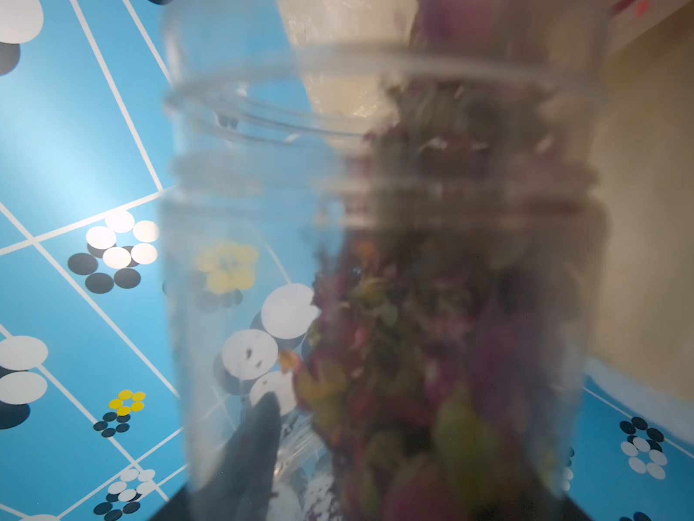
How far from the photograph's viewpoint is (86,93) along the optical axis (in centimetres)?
29.4

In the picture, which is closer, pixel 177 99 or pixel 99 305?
pixel 177 99

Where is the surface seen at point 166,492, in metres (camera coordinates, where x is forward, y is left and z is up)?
(0.530, 0.300, -0.363)

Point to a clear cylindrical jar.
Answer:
[385,270]

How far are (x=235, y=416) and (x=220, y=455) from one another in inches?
5.00

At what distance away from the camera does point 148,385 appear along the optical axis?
17.47 inches

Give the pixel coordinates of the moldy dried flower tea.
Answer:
[421, 360]

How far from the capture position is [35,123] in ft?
0.95

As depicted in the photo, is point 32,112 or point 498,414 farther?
point 32,112

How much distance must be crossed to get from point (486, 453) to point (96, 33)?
1.377 feet

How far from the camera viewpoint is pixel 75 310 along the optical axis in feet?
1.20

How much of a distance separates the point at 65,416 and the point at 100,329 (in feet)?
0.42

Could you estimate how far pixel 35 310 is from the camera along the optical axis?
352 mm

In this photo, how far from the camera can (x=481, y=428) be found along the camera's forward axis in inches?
3.01

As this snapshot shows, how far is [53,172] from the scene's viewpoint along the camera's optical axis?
1.013 ft

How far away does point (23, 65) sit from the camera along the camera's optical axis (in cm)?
27.2

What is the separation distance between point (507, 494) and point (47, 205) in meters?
0.44

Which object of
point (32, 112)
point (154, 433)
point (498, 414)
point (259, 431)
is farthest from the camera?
point (154, 433)

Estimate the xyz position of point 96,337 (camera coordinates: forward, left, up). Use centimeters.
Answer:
(38.9, 31.0, -8.9)
